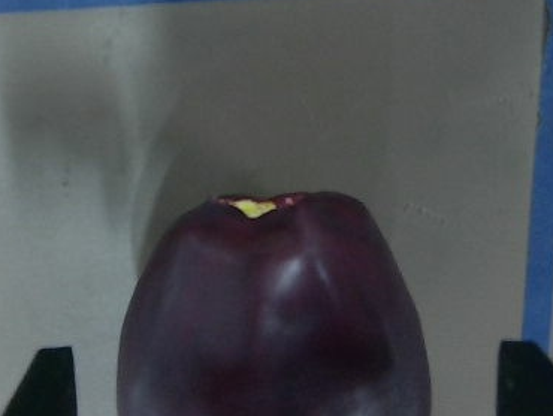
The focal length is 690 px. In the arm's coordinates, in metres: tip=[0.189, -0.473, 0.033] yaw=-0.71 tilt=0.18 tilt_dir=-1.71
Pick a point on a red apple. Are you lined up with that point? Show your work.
Red apple: pixel (272, 350)
Going straight down, the gripper lands at: (281, 359)
Error right in the image ≈ -0.002 m
Error up in the image ≈ 0.002 m
Image right, in the arm's axes = (cos(yaw), sin(yaw)) = (cos(-0.71), sin(-0.71)) = (0.758, -0.652)
Image up, in the arm's axes = (-sin(yaw), cos(yaw)) = (0.652, 0.758)
Move = error right × image right + error up × image up = -0.002 × (0.758, -0.652) + 0.002 × (0.652, 0.758) = (0.000, 0.003) m
New position = tip + move = (0.189, -0.473) + (0.000, 0.003) = (0.189, -0.470) m
Length of the move = √(0.000² + 0.003²) = 0.003 m
Lined up (within 0.02 m)? 0.003 < 0.02, so yes
